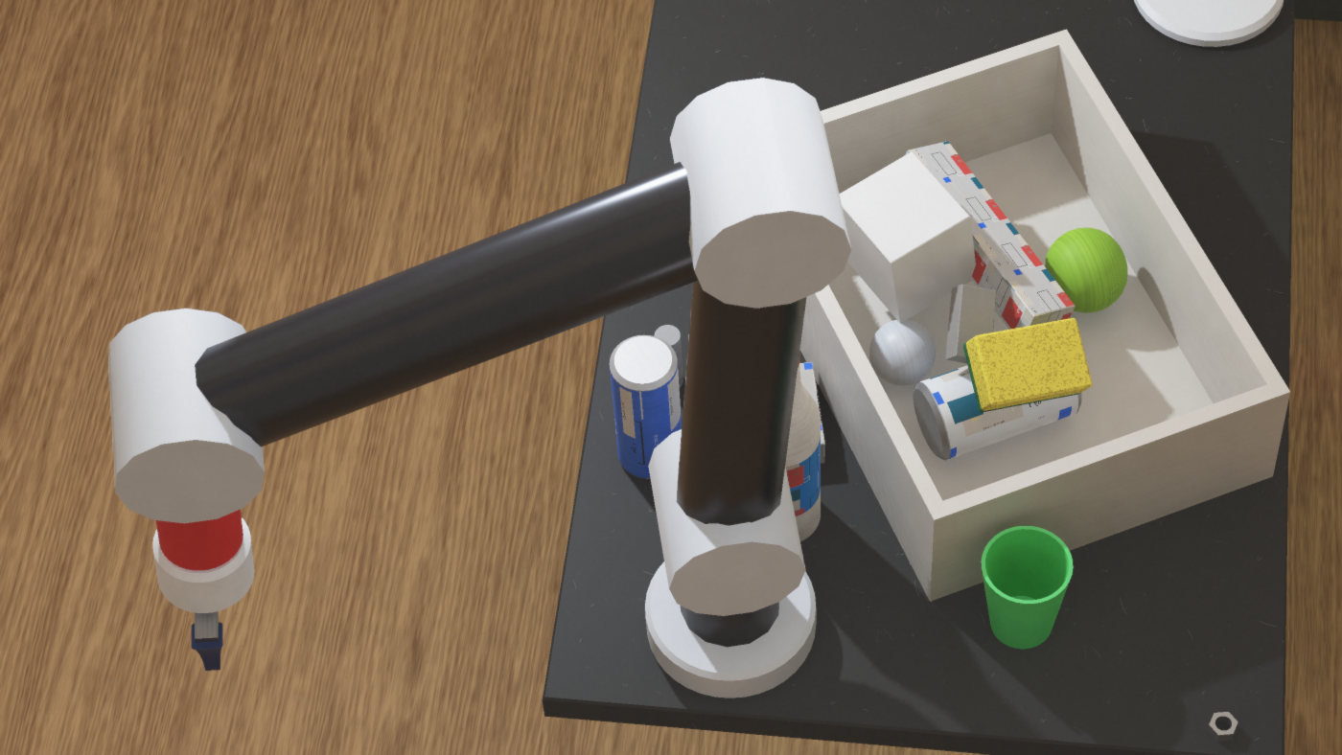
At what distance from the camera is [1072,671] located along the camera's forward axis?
8.247 ft

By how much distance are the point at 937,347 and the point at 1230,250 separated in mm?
267

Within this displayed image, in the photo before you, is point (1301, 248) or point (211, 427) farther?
point (1301, 248)

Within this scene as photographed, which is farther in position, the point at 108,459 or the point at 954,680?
the point at 108,459

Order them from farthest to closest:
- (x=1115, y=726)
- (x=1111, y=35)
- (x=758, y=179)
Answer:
1. (x=1111, y=35)
2. (x=1115, y=726)
3. (x=758, y=179)

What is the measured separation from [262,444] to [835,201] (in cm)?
43.7

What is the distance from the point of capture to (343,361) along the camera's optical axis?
215.6 cm

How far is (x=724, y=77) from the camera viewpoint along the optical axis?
2.866 meters

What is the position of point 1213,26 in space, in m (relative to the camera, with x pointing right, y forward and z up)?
(0.475, 2.854, 0.308)

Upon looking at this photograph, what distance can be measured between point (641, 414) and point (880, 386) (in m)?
0.188

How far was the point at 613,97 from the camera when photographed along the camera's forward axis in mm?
3926

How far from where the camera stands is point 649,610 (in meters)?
2.520

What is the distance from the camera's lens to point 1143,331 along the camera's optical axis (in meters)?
2.690

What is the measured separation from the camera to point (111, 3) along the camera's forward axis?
4.044 metres

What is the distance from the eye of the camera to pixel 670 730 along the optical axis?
3431mm

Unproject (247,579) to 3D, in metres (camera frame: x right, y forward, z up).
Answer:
(-0.308, 2.366, -0.147)

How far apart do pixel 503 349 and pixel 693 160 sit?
18.5 centimetres
